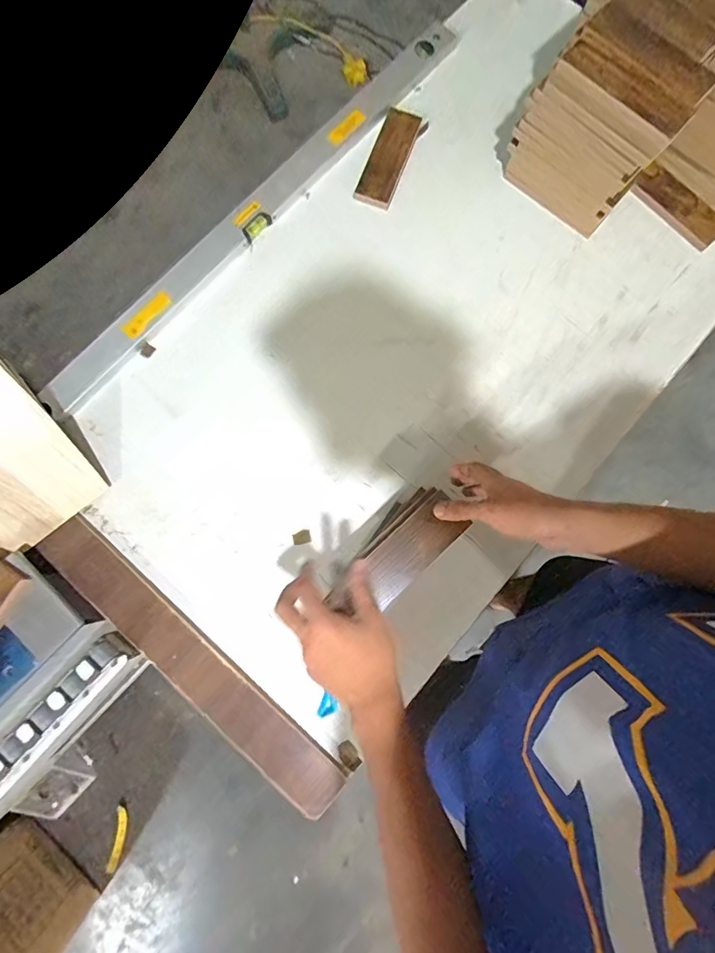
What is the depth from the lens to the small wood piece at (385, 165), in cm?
78.7
